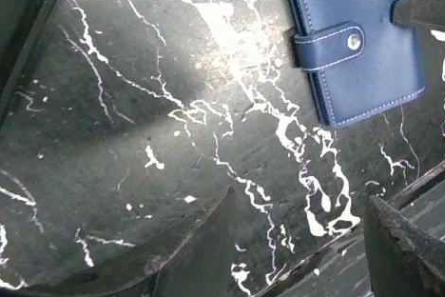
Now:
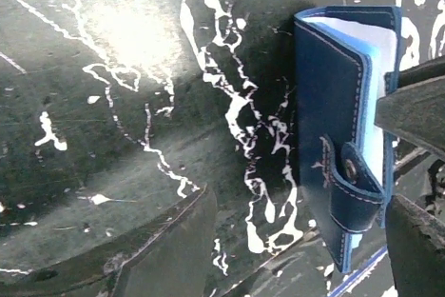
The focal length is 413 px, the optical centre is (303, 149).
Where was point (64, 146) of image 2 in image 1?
[162, 165]
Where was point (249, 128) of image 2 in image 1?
[297, 138]
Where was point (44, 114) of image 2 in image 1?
[148, 147]
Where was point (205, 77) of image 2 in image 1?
[255, 106]
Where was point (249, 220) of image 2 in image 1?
[308, 210]
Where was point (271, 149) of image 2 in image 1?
[319, 153]
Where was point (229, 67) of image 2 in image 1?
[273, 95]
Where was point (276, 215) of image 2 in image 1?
[332, 205]
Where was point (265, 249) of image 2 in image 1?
[326, 233]
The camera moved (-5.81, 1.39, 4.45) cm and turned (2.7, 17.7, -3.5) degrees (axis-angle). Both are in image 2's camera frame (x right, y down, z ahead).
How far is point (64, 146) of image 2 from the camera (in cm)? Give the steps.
Match in image 1: (162, 165)
Lens distortion: small
With the camera's turn undone = (162, 165) rotated by (-2.7, -17.7, 3.5) degrees = (-5, 175)
Disparity in x = -5 − 64 = -69 px
Pixels from centre = -5 − 303 = -308 px
Depth = (focal length × move right − pixels from centre × move ahead) / disparity = (413 × (-5.81) − (-308) × 4.45) / (-69) = (-2399.53 − (-1370.6)) / (-69) = -1028.93 / (-69) = 14.9 cm
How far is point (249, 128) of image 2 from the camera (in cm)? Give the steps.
Match in image 1: (297, 138)
Lens distortion: small
With the camera's turn undone = (297, 138) rotated by (-2.7, -17.7, 3.5) degrees = (165, 153)
Disparity in x = 165 − 249 = -84 px
Pixels from centre = 165 − 303 = -138 px
Depth = (focal length × move right − pixels from centre × move ahead) / disparity = (413 × (-5.81) − (-138) × 4.45) / (-84) = (-2399.53 − (-614.1)) / (-84) = -1785.43 / (-84) = 21.3 cm
